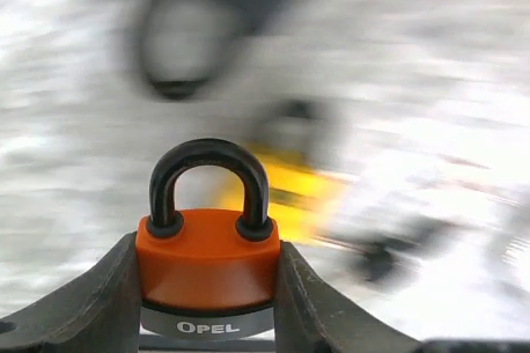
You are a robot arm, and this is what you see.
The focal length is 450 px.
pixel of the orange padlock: (207, 258)
